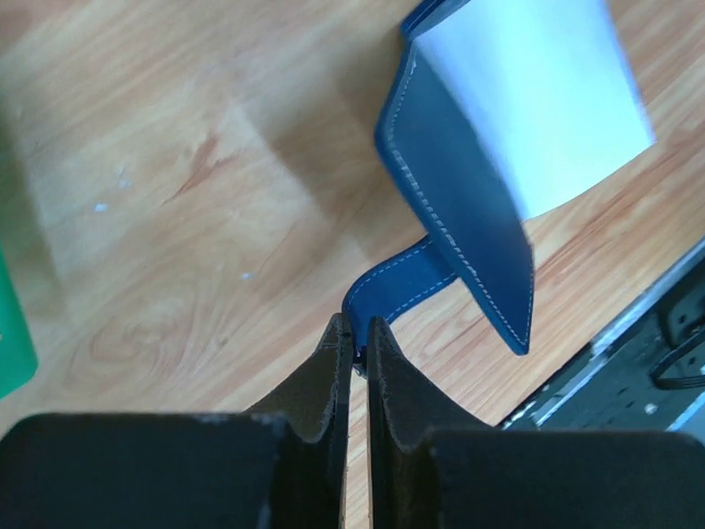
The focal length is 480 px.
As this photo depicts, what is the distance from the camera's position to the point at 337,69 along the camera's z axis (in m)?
0.17

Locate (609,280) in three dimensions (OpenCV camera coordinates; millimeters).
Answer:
(146, 9, 265)

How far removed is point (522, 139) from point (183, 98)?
0.420ft

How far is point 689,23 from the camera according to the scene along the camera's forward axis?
0.761 ft

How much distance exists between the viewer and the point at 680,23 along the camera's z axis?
0.754 ft

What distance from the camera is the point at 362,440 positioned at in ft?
0.30

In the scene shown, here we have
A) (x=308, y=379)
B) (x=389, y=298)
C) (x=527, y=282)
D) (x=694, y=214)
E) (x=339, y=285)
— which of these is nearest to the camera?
(x=308, y=379)

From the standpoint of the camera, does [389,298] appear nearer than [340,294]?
Yes

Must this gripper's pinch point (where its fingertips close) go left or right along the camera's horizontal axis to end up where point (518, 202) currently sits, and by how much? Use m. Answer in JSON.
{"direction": "right", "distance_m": 0.068}

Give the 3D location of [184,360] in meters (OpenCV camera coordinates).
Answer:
(-0.064, 0.037, 0.183)

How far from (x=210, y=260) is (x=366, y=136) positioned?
75 mm

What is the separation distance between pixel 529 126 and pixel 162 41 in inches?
5.34

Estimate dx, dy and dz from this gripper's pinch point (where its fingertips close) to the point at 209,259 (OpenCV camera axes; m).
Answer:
(-0.054, -0.021, 0.026)

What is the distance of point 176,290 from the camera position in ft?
0.57

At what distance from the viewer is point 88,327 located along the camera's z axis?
0.544ft

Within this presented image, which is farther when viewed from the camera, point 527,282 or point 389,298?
point 527,282

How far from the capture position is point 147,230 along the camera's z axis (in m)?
0.16

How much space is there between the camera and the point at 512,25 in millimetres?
170

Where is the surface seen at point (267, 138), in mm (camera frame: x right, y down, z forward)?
(-30, -45, 170)

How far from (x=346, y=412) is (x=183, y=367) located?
0.12 metres

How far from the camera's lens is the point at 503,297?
0.16 metres

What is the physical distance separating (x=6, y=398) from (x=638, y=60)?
0.30 metres

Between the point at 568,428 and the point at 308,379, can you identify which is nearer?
the point at 308,379

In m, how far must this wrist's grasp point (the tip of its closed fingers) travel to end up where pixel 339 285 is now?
0.05

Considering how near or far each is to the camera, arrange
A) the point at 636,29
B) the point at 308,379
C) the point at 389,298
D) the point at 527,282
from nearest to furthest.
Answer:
the point at 308,379 → the point at 389,298 → the point at 527,282 → the point at 636,29

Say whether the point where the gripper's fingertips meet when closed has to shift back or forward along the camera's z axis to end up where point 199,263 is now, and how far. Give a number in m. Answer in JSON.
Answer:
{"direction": "forward", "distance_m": 0.025}

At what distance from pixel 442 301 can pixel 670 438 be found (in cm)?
19.2
